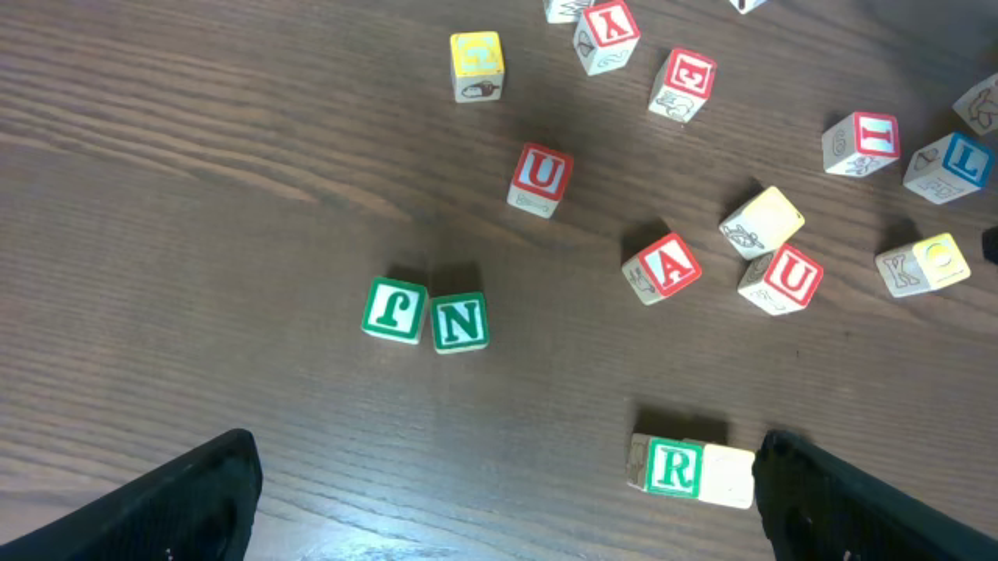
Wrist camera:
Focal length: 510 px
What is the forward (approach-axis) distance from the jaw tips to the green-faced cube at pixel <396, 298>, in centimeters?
17.1 cm
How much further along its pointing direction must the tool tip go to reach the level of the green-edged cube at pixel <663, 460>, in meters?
0.130 m
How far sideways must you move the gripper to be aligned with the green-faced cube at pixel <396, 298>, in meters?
0.056 m left
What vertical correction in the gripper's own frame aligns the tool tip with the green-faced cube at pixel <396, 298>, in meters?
0.057 m down
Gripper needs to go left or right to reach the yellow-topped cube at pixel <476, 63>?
left
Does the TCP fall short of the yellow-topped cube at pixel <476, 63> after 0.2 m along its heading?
yes
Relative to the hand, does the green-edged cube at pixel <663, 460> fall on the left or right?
right
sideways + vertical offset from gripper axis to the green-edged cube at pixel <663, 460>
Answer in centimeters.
8.7 cm right and 13.3 cm down
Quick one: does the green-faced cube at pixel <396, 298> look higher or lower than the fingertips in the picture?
higher
